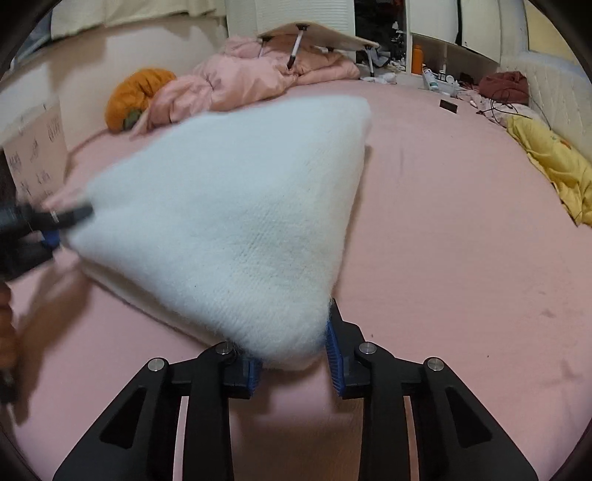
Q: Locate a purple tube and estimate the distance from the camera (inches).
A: No purple tube in this image.
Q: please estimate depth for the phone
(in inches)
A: 22.0
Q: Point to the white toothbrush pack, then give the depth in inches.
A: White toothbrush pack not found.
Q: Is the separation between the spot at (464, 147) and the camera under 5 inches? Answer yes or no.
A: No.
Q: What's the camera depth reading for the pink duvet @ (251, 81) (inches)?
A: 19.3
